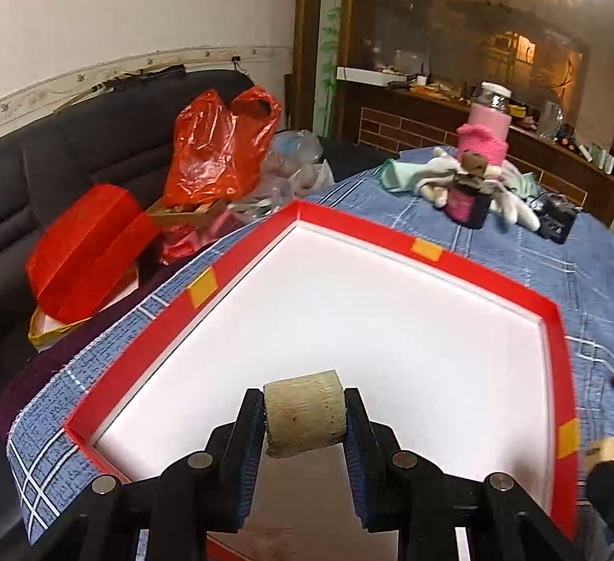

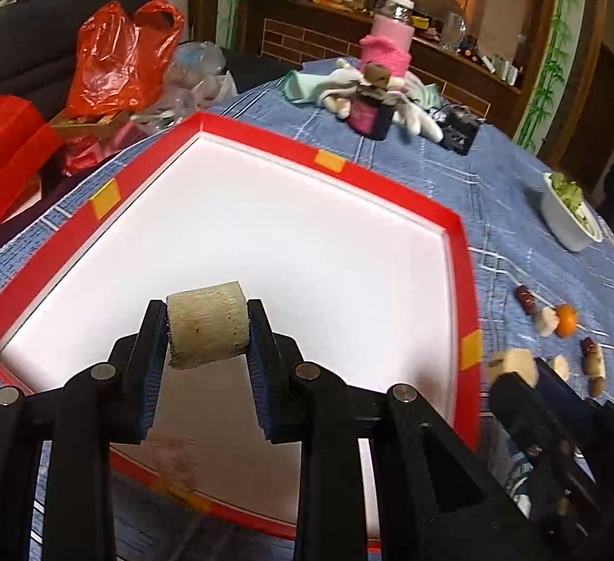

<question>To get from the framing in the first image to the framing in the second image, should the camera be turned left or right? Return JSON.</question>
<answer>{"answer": "right"}</answer>
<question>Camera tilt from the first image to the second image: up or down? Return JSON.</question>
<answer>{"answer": "down"}</answer>
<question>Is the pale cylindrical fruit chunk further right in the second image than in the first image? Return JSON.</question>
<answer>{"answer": "no"}</answer>
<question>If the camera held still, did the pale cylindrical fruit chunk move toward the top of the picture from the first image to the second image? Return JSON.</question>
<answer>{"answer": "yes"}</answer>
